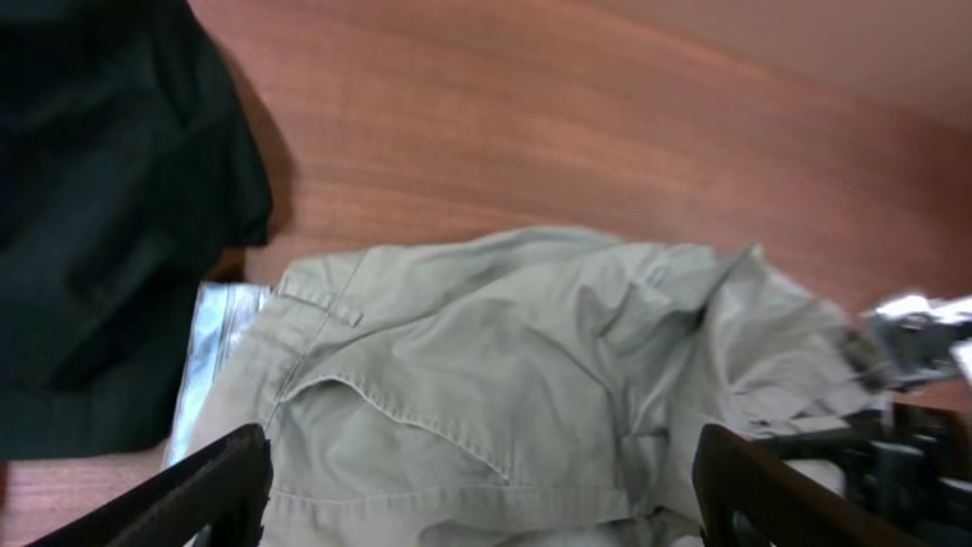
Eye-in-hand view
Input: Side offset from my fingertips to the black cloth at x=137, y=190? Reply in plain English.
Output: Roughly 0.172 m to the left.
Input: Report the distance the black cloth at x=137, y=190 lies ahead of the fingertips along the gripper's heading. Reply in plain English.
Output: Something like 0.164 m.
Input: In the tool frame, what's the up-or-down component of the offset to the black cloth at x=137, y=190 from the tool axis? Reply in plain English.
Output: Nudge it 0.003 m up.
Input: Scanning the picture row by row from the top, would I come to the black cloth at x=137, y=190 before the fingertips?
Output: Yes.
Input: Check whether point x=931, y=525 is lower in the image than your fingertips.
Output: Yes.
